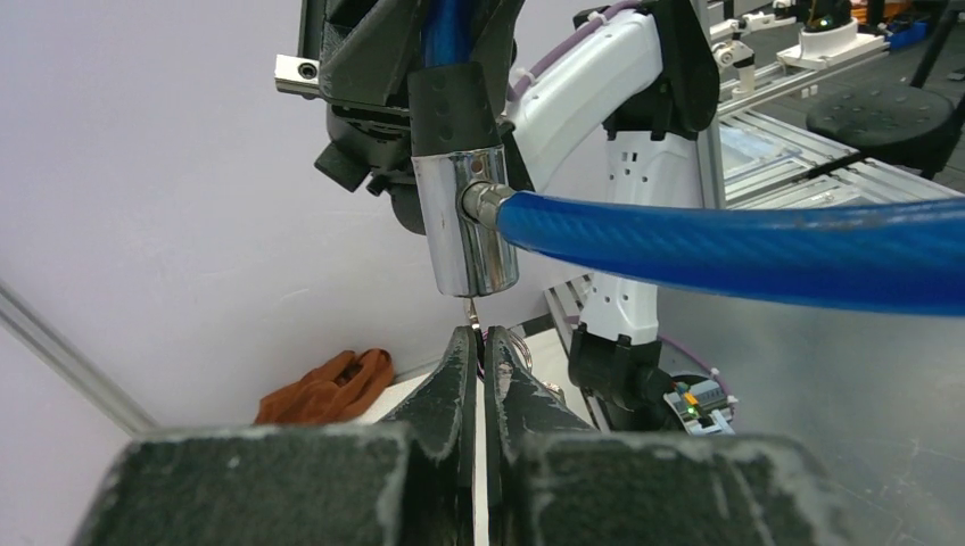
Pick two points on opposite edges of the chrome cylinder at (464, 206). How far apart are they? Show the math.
Physical size ≈ 3.5 cm
Edges: (457, 152), (476, 296)
Apparent size = √((476 - 457)² + (296 - 152)²) = 145 px
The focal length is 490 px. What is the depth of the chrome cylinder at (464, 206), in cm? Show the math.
Distance = focal length × physical size / apparent size = 490 × 3.5 / 145 = 11.8 cm
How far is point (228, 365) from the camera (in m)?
0.814
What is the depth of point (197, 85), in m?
0.600
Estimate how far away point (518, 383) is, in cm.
9.7
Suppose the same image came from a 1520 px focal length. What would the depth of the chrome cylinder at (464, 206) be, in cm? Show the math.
Distance = focal length × physical size / apparent size = 1520 × 3.5 / 145 = 36.7 cm
